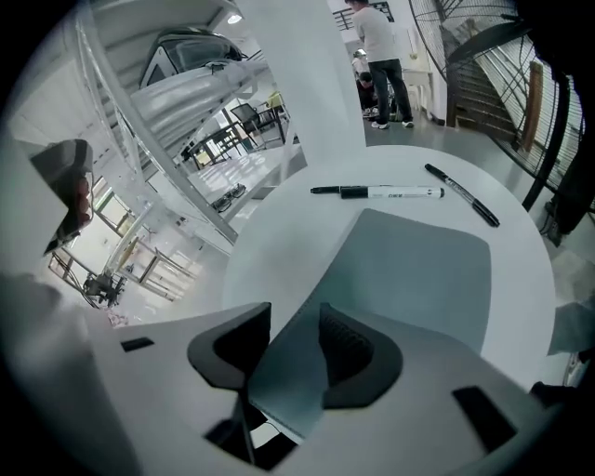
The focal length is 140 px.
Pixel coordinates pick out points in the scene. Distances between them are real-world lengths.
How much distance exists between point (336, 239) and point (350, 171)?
15.9 centimetres

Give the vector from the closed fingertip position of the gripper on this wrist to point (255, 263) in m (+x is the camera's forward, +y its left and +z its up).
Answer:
(0.077, 0.052, 0.012)

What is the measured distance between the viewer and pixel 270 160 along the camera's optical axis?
2.033 feet

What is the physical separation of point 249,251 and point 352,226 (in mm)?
149

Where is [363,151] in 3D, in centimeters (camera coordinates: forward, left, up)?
(28.4, -15.2, 19.4)

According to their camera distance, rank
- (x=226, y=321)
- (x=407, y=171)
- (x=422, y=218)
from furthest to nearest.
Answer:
(x=407, y=171), (x=422, y=218), (x=226, y=321)

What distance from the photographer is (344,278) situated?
0.419 ft

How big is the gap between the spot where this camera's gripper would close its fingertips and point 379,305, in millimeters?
82

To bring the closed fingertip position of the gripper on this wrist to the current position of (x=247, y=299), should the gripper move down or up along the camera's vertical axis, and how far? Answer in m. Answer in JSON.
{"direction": "down", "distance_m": 0.025}

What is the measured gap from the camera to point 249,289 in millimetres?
160

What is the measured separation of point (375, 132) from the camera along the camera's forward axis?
4.598 feet

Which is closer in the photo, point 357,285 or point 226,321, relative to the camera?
point 226,321

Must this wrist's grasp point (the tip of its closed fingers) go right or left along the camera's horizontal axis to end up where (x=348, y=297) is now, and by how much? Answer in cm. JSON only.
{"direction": "right", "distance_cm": 5.3}

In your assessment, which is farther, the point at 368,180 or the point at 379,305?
the point at 368,180

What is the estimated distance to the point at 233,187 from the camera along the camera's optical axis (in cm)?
52.5

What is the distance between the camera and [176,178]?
0.809 feet

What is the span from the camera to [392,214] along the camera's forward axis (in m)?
0.153

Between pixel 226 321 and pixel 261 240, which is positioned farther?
pixel 261 240

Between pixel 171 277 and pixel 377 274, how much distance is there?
2.454 m

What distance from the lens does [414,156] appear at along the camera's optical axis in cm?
21.1

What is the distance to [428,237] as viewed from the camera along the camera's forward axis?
4.77 inches

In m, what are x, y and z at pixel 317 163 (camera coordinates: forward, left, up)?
(0.314, -0.046, 0.169)

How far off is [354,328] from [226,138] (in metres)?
3.401

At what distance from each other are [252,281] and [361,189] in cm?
19.2

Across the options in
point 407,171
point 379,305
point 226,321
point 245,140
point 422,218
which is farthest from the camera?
point 245,140

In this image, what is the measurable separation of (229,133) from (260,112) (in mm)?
827

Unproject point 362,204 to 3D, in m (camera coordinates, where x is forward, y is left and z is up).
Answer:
(0.182, -0.088, 0.039)
